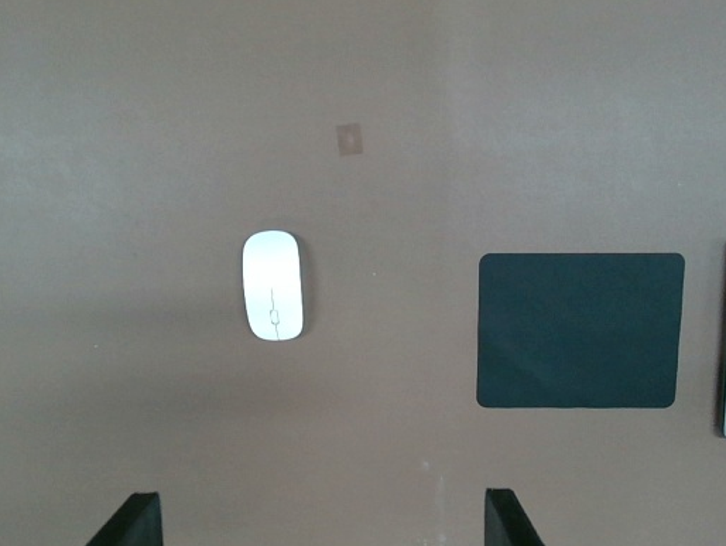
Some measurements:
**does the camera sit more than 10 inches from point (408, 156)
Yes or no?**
Yes

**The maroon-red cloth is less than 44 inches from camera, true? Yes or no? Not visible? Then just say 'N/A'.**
N/A

